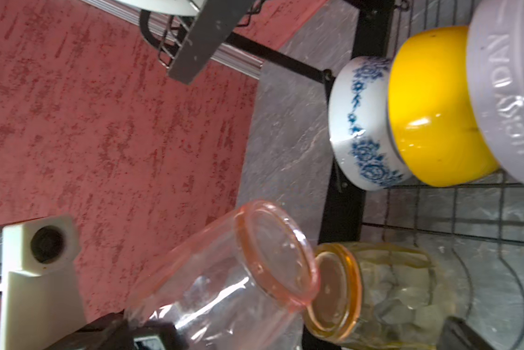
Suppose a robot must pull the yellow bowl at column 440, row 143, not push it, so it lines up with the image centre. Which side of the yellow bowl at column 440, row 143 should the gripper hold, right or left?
Left.

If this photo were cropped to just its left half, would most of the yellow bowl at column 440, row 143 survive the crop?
No.

